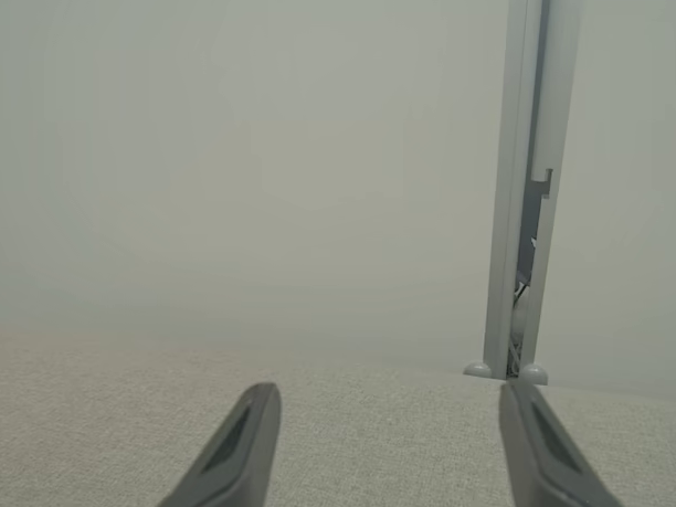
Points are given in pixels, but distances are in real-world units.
the point at (299,134)–the point at (165,171) distance:
20.0 cm.
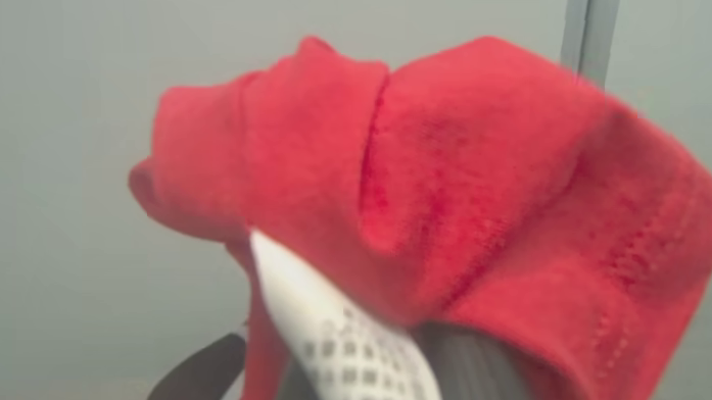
the point at (44,305)–the point at (597,35) distance:
75.5 cm.
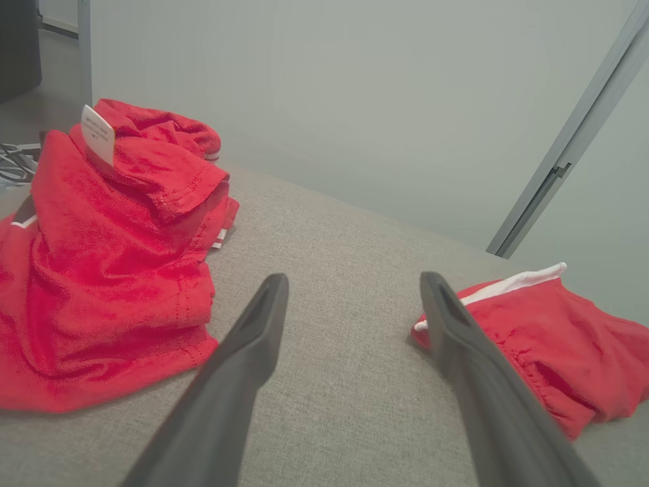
the point at (203,44)–the point at (176,260) distance:
55.9 cm.
